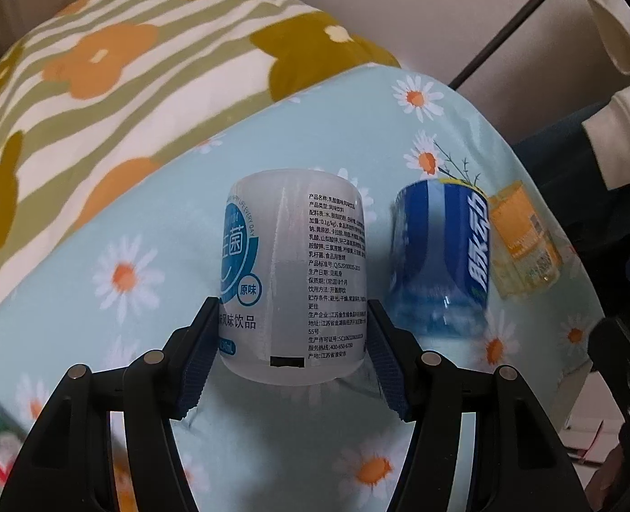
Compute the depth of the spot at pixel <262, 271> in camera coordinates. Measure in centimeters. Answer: 9.0
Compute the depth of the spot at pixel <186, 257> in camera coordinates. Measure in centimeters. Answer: 16.1
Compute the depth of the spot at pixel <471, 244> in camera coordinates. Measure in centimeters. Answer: 13.3
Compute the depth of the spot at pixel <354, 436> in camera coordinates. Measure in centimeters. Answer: 15.8
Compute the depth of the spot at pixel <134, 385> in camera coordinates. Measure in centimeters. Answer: 5.8
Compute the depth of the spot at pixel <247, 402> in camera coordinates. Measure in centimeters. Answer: 15.1
